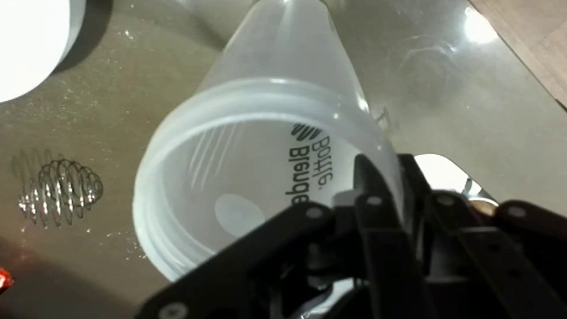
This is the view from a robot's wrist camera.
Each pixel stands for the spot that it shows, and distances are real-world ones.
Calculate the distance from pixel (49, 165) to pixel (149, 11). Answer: My estimate is 0.176 m.
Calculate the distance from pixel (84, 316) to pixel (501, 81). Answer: My estimate is 0.502 m.
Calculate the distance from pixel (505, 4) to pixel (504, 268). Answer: My estimate is 1.205 m.
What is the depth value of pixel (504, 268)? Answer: 0.090 m.
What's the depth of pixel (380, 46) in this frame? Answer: About 0.317 m from the camera.
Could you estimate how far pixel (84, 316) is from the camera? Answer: 0.515 m or so.
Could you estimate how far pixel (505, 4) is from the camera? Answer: 1.080 m or so.
